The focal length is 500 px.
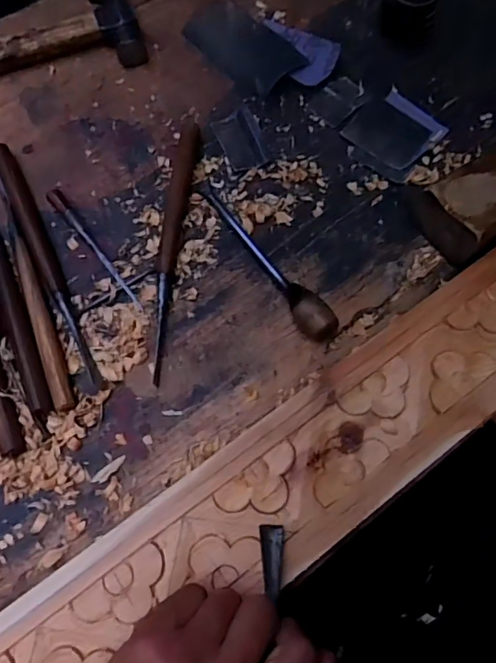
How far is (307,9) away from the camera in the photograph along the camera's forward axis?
555 millimetres

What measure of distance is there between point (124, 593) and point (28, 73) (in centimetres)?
49.1

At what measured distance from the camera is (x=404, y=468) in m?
0.36

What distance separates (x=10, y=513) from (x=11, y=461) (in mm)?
37

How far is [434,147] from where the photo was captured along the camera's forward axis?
19.34 inches

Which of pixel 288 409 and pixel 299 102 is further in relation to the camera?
pixel 299 102

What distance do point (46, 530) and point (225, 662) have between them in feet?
0.57

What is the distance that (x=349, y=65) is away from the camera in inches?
20.62

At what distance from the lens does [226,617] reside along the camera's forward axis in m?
0.28

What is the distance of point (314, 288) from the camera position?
1.424ft

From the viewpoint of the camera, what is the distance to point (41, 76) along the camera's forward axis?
51.4 centimetres

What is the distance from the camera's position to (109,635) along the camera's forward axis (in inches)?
12.48

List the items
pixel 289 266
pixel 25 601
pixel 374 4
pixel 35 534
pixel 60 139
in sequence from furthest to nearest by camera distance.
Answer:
pixel 374 4 > pixel 60 139 > pixel 289 266 > pixel 35 534 > pixel 25 601

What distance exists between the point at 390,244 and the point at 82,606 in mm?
370

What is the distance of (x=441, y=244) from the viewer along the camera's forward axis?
0.44 metres

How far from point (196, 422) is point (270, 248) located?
16.6 cm

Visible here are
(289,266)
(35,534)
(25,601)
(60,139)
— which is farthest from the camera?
(60,139)

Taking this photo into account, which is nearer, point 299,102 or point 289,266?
point 289,266

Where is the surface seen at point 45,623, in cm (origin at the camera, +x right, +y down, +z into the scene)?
(-13.1, 18.8, 31.9)

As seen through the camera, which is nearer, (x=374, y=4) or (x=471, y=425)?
(x=471, y=425)

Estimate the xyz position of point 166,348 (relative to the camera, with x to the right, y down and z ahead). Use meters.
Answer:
(-0.067, 0.014, 0.415)

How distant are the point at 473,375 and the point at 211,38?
16.89 inches

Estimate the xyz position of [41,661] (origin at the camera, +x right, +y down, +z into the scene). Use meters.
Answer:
(-0.130, 0.208, 0.312)
